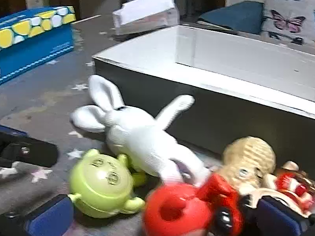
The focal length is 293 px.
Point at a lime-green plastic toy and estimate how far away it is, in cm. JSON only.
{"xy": [103, 187], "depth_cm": 20.4}
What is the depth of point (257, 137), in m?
0.251
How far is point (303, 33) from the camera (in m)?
1.452
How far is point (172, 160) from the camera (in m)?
0.218
